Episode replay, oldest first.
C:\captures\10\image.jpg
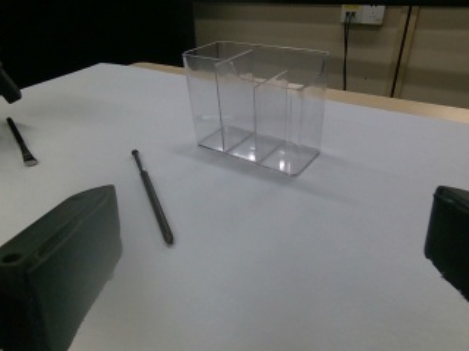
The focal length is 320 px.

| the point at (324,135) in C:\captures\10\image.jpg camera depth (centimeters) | 35.7 |
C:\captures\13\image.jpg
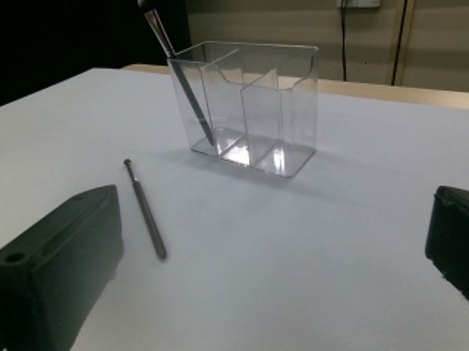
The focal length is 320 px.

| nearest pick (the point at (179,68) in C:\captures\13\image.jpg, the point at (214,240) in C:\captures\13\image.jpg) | point at (214,240) in C:\captures\13\image.jpg |
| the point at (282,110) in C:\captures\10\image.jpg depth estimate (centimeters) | 26.6 |
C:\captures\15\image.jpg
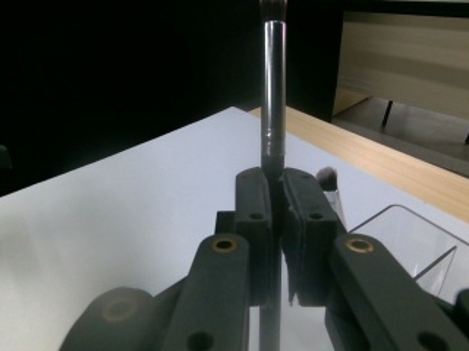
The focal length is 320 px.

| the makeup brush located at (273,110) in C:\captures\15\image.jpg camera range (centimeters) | 8.4 |
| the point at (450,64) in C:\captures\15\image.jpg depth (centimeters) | 122.7 |
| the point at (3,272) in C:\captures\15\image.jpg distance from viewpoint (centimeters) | 34.8 |
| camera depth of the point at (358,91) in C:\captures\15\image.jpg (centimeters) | 162.3 |
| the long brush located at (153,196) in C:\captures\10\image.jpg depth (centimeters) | 27.8 |
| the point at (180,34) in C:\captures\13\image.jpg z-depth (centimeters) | 137.6 |
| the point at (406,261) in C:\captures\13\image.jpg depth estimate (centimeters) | 20.0 |
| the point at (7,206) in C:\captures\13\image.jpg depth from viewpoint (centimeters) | 30.9 |
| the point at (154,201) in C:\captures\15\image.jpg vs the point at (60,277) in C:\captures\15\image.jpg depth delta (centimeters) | 8.3 |
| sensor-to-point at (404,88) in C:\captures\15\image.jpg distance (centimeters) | 141.8 |
